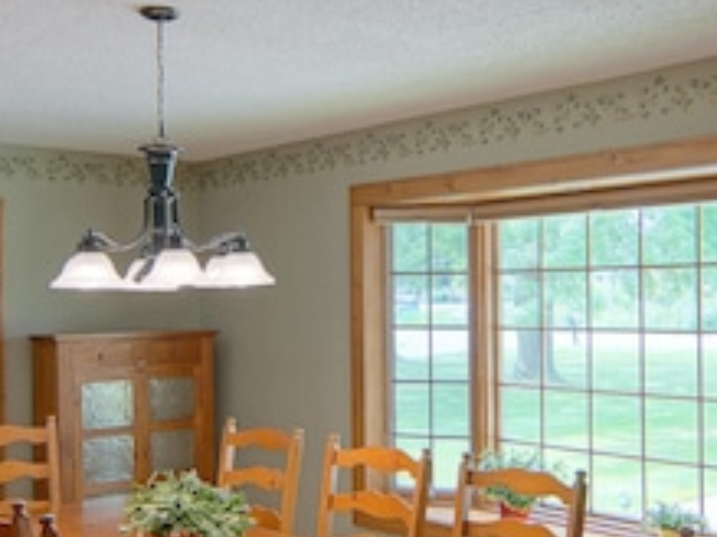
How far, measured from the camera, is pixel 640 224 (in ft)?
13.4

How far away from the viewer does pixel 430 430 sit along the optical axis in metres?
4.77

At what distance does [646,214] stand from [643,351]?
541mm

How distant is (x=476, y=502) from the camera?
433 centimetres

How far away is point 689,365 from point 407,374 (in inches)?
54.4

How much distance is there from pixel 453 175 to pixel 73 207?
86.8 inches

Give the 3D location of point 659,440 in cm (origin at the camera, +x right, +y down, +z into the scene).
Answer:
(117, 67, 403)

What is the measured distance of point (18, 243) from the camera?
5.37 meters

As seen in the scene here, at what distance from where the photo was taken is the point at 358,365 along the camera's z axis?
4.82 meters

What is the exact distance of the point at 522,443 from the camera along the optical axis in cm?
453

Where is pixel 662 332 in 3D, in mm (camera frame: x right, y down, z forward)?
(1178, 247, 4003)

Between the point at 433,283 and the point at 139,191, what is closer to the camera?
the point at 433,283

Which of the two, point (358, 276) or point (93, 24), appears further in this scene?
point (358, 276)

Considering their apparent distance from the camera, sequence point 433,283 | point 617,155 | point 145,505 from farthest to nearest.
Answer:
point 433,283, point 617,155, point 145,505

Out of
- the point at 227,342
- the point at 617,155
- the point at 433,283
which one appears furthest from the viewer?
the point at 227,342

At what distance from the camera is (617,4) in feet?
9.23

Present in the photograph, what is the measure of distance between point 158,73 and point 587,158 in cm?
159

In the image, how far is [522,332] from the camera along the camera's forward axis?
179 inches

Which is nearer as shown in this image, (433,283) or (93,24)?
(93,24)

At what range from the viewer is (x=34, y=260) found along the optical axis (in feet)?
17.8

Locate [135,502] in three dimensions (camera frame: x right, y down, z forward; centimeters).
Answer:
(-61, 65, 289)

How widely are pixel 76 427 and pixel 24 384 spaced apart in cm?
50

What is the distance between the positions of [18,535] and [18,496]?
3.32 meters
